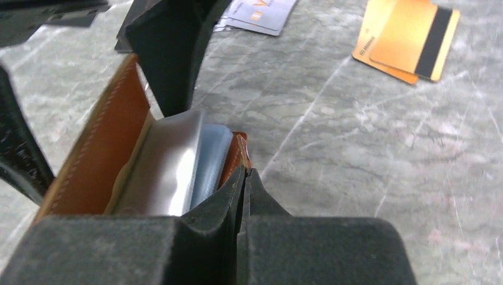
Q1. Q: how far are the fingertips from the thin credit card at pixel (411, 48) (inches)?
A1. 7 inches.

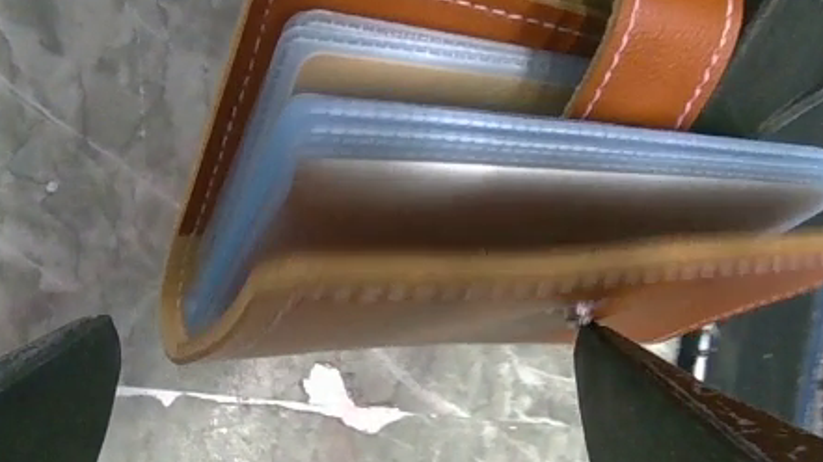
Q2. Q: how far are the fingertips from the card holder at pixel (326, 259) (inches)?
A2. 2 inches.

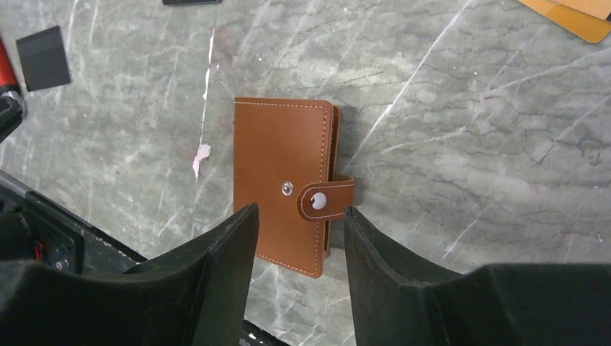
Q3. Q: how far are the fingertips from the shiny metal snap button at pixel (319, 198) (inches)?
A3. 1 inch.

